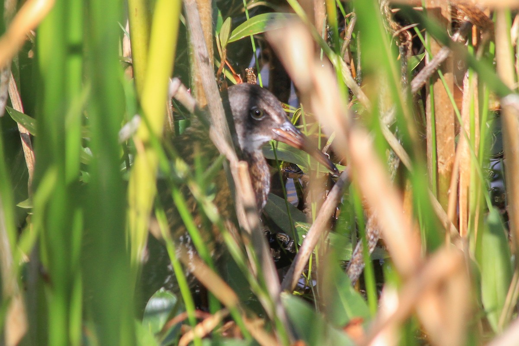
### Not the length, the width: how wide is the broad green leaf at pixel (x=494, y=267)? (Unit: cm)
1.5 centimeters.

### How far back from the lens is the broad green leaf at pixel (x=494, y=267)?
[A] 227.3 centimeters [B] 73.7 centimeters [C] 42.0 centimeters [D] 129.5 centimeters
C

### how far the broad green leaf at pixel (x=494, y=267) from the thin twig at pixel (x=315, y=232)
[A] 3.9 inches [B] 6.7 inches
A

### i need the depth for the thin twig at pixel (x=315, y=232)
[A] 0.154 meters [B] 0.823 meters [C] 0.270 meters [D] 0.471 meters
D

